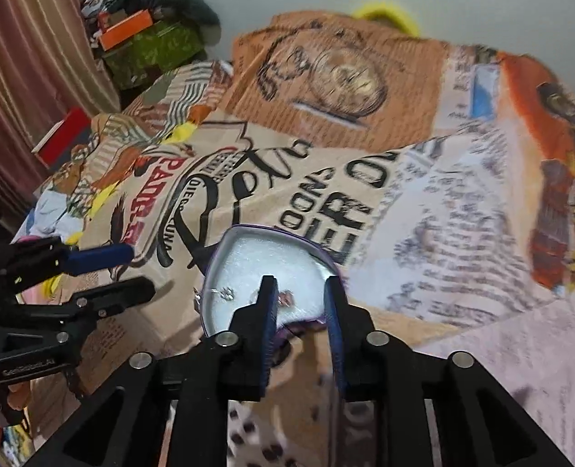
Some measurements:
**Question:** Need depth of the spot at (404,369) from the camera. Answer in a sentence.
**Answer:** Looking through the camera, the spot at (404,369) is about 6.4 centimeters away.

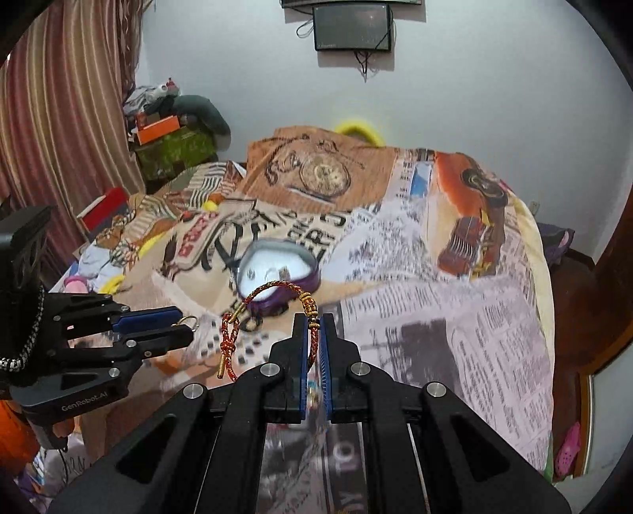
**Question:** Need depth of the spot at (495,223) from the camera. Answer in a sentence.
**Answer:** Looking through the camera, the spot at (495,223) is about 41.9 centimeters away.

